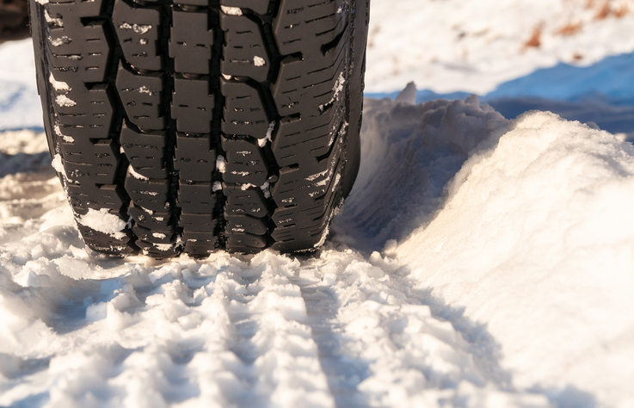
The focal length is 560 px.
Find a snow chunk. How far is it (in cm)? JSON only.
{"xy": [103, 222], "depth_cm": 38.3}
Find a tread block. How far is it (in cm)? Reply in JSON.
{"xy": [308, 179], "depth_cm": 36.4}
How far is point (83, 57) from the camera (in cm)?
31.5
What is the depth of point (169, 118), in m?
0.335
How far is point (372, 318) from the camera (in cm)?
30.5
